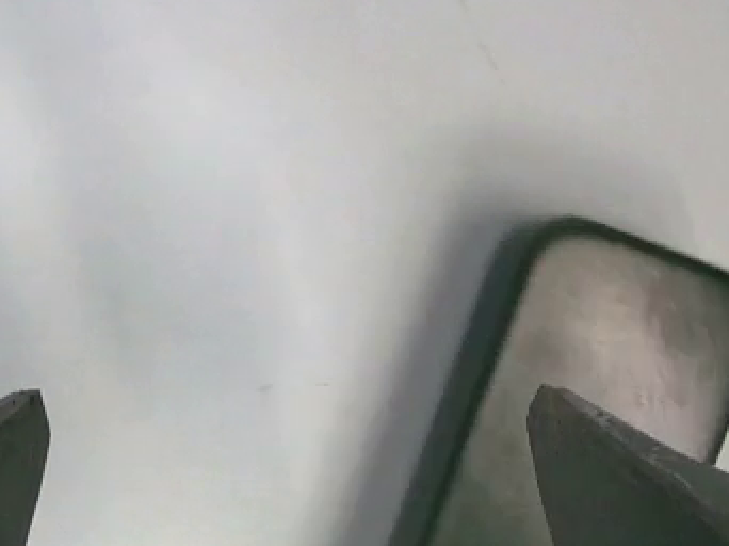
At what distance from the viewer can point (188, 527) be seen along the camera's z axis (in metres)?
0.236

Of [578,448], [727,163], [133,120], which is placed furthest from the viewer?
[727,163]

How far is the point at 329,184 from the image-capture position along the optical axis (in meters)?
0.240

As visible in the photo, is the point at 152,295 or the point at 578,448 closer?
the point at 578,448

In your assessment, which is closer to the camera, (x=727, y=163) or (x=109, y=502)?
(x=109, y=502)

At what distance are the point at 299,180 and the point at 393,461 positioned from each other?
0.283ft

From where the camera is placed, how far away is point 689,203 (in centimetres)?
25.5

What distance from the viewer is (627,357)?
0.738 feet

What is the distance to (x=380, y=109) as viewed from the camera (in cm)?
24.2

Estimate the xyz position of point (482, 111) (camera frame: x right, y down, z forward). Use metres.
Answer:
(0.034, -0.047, 0.246)

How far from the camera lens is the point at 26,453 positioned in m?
0.133

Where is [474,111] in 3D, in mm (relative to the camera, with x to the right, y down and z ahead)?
(31, -46, 246)

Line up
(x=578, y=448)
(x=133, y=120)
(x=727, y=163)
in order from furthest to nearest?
(x=727, y=163), (x=133, y=120), (x=578, y=448)

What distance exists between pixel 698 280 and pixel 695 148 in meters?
0.049

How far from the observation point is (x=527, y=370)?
0.221 meters

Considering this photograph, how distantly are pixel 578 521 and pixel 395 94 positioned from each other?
0.479ft

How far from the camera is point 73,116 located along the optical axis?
0.754 ft

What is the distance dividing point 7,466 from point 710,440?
0.182 m

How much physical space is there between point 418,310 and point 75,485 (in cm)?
11.1

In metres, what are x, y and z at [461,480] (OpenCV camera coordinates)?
(0.025, 0.054, 0.218)

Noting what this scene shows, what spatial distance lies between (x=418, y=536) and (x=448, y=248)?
0.267 feet

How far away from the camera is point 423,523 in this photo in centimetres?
21.9

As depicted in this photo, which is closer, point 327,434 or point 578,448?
point 578,448
